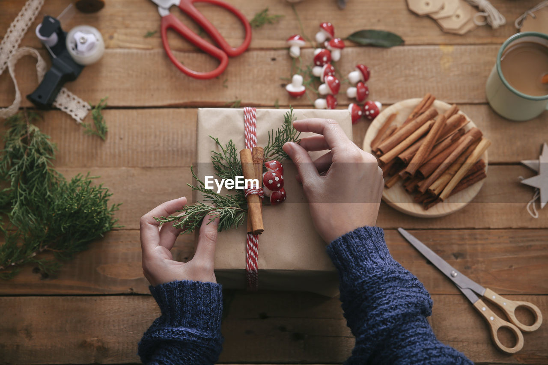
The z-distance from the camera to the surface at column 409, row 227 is 29.1 inches.
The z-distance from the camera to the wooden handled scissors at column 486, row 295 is 27.9 inches.
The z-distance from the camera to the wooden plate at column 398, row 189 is 28.6 inches.
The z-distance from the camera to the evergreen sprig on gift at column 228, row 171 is 24.2 inches.
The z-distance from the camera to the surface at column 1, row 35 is 30.9 inches.
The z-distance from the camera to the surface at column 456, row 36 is 31.4 inches.
